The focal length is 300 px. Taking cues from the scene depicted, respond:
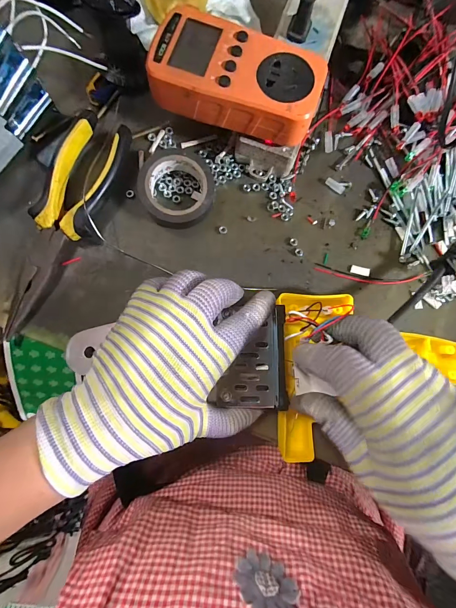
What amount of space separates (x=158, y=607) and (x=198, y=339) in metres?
0.14

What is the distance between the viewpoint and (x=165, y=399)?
170mm

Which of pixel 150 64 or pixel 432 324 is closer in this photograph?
pixel 150 64

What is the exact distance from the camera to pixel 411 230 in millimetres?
281

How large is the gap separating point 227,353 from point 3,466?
0.16m

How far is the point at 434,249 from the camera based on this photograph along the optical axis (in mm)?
282

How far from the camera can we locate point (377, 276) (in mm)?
271

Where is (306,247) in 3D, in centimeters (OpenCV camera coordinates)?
(7.2, -5.2, 27.0)

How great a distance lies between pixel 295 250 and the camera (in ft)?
0.88

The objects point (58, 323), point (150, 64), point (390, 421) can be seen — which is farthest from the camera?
point (58, 323)

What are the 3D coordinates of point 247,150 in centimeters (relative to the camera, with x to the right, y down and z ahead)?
(1.7, -13.1, 25.3)

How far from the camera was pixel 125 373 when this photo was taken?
0.576 ft

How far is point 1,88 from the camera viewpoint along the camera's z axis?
0.21m

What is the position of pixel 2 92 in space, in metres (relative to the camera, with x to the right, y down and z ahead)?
(-0.161, -0.152, 0.212)

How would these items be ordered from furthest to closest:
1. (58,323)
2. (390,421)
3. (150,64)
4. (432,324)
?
1. (432,324)
2. (58,323)
3. (150,64)
4. (390,421)

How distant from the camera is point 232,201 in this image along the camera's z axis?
26.9 cm

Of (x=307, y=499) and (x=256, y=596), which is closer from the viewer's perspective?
(x=256, y=596)

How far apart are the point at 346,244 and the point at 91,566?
29.8cm

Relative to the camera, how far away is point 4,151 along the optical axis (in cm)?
24.0

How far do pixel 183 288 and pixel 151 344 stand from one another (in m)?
0.04

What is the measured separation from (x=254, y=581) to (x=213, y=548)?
0.03 m

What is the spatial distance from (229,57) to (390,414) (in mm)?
257

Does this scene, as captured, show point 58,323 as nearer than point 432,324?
Yes
